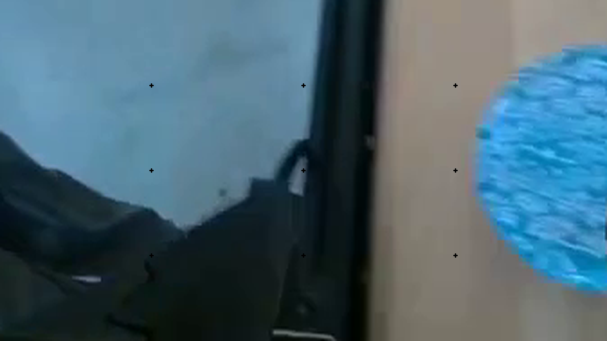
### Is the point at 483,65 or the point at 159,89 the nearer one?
When the point at 483,65 and the point at 159,89 are compared by distance to the camera, the closer is the point at 483,65.

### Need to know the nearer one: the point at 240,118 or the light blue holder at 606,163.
Checking the point at 240,118 against the light blue holder at 606,163, the one with less depth is the light blue holder at 606,163.

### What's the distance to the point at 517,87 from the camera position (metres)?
The point at 517,87 appears at a camera distance of 0.15 meters.

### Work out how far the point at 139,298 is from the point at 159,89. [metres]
The distance separating the point at 139,298 and the point at 159,89 is roughly 1.42 meters.

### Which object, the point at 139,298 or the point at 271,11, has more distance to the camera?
Of the two, the point at 139,298 and the point at 271,11, the farther is the point at 271,11.

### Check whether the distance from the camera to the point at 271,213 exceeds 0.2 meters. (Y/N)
N

